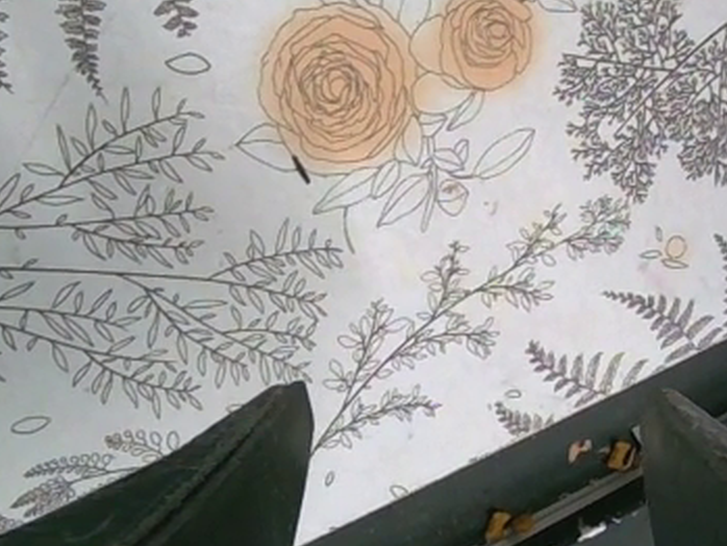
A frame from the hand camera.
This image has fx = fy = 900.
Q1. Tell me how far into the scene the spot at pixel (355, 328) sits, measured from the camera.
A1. About 23.7 cm

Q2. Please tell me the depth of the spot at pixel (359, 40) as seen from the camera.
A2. About 22.0 cm

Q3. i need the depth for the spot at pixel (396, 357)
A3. About 24.3 cm

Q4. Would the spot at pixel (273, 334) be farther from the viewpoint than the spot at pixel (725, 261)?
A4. Nope

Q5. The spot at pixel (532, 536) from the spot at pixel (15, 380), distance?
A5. About 16.1 cm

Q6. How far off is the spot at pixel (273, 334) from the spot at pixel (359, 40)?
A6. About 7.5 cm

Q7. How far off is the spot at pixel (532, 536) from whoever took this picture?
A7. About 28.2 cm

